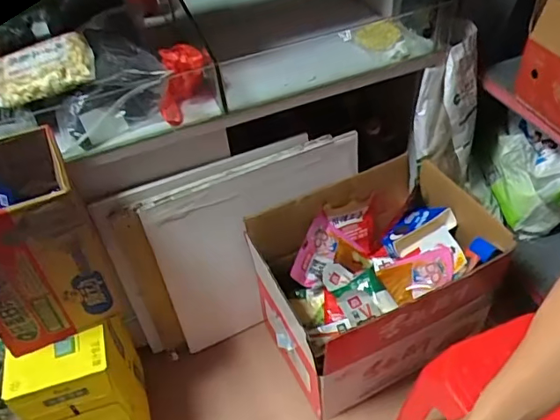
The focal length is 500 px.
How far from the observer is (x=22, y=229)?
32.48 inches

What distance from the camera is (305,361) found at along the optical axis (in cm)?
122.9

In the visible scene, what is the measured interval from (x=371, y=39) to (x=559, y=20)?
0.40 metres

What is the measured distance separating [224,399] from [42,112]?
0.87 metres

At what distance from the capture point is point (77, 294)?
3.227ft

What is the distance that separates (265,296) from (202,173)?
0.39 m

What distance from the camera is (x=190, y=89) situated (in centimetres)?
111.9

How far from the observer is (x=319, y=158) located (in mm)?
1265

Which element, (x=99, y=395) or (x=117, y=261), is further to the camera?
(x=117, y=261)

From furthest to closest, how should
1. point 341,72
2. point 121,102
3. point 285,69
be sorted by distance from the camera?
point 341,72 → point 285,69 → point 121,102

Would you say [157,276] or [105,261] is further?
[157,276]

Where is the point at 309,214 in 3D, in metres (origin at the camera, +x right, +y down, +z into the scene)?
(0.079, 0.012, 1.349)

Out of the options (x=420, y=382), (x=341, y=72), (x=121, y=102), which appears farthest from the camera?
(x=341, y=72)

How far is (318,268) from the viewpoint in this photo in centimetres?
132.0

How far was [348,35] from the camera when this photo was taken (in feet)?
3.92

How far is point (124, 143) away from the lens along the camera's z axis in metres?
1.08

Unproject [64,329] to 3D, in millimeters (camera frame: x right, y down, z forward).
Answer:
(-437, 243, 1020)

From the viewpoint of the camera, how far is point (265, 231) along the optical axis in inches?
51.50

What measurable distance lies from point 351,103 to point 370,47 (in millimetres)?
142

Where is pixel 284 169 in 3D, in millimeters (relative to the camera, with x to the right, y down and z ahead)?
(12, -100, 1243)

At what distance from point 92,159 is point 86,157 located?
0.02m

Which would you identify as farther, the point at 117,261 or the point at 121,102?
the point at 117,261

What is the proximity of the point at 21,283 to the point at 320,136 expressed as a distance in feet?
2.44
